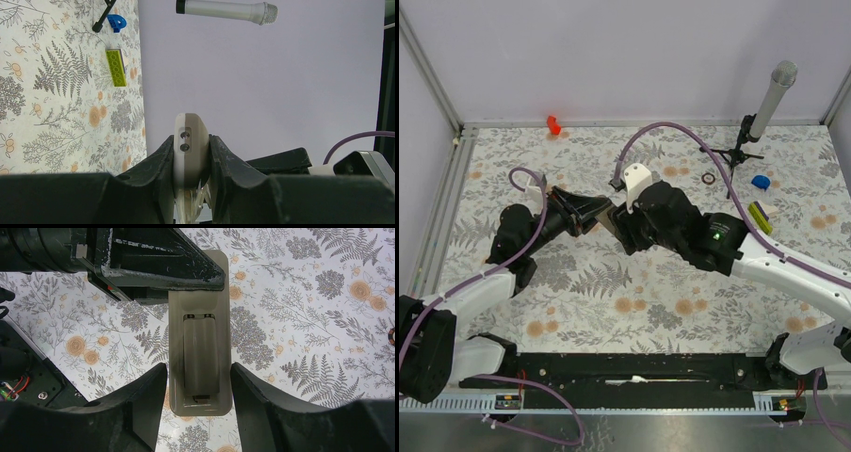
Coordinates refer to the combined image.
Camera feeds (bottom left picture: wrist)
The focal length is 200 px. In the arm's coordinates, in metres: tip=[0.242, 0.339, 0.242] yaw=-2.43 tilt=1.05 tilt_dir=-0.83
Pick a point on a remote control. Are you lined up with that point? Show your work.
Remote control: pixel (200, 302)
Where the gripper would land if lowered straight down: (198, 366)
Offset right in the image ≈ 0.002 m
Offset up in the image ≈ 0.048 m
Image right, in the arm's axes = (cos(yaw), sin(yaw)) = (cos(-2.43), sin(-2.43)) = (-0.757, -0.653)
Image up, in the arm's axes = (-sin(yaw), cos(yaw)) = (0.653, -0.757)
Move = offset right × image right + offset up × image up = 0.002 × (-0.757, -0.653) + 0.048 × (0.653, -0.757) = (0.030, -0.038) m
Goal = tip + move = (0.242, 0.339) + (0.030, -0.038) = (0.272, 0.301) m
Distance to move = √(0.030² + (-0.038)²) = 0.048 m
Lined up (within 0.02 m)? 0.048 ≥ 0.02, so no
